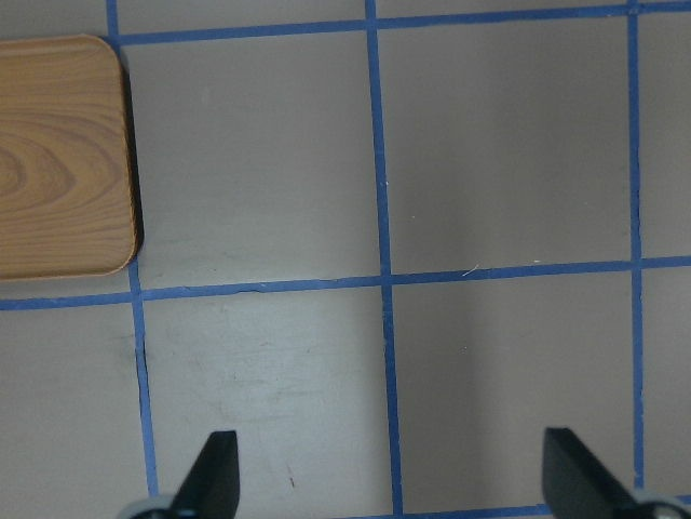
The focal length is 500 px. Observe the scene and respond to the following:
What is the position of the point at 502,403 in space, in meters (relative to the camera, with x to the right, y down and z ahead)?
(0.149, 0.142, 0.488)

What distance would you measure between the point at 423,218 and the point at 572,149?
0.507 feet

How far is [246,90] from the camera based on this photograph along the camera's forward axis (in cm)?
46.8

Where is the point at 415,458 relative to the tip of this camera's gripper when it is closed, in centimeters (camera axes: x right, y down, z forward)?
(5.2, 13.9, 33.1)

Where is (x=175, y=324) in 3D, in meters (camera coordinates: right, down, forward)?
(-0.169, 0.064, 0.483)

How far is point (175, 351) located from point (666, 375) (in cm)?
47.9

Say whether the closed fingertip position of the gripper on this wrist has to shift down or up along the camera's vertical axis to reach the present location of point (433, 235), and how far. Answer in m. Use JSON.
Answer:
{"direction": "up", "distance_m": 0.081}

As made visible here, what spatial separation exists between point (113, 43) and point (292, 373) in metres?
0.353

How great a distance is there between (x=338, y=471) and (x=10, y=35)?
0.520 m

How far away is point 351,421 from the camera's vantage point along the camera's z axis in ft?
1.605

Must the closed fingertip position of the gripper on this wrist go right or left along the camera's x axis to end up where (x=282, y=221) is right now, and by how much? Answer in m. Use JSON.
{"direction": "left", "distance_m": 0.077}

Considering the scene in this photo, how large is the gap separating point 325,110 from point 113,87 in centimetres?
19.8

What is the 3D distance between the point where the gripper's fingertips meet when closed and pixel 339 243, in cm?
32.6

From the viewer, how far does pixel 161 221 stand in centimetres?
47.6

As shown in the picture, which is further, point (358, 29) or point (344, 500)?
point (344, 500)

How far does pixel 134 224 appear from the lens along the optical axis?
0.471m

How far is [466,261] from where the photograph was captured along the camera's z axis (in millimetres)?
479

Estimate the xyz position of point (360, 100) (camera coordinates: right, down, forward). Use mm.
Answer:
(9, -149, 469)

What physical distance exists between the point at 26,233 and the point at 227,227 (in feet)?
0.627

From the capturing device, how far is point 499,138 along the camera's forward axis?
1.545ft

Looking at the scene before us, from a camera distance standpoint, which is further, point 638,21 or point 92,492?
point 92,492

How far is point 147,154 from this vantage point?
1.548 ft

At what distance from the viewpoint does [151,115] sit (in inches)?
18.48

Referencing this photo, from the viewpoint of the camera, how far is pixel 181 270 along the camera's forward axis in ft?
1.572
